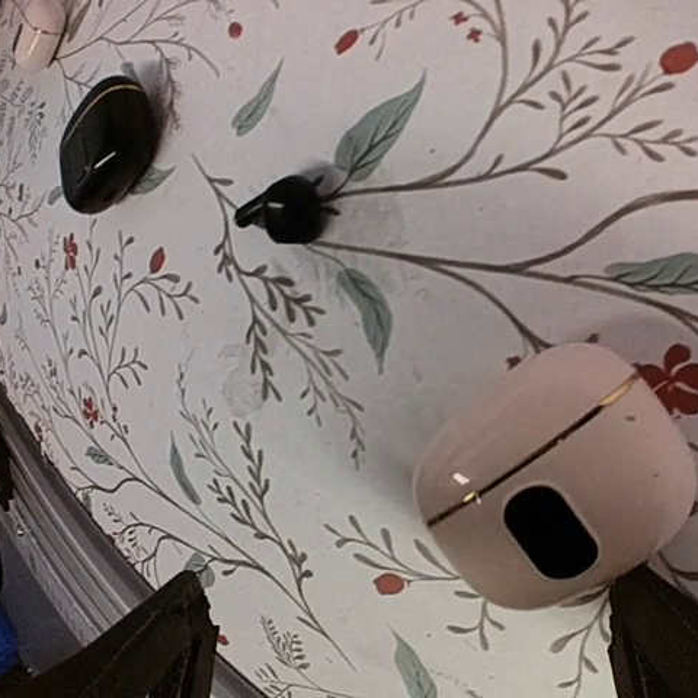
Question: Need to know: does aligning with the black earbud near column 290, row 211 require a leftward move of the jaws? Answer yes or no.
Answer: Yes.

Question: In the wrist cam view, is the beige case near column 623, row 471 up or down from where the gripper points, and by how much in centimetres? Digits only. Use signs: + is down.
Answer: -3.7

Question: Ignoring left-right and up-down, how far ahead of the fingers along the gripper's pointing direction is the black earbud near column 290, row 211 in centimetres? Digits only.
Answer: 5.6

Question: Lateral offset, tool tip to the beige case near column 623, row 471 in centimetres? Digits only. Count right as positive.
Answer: 3.4

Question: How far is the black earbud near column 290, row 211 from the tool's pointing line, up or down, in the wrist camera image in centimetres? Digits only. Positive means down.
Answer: -6.7

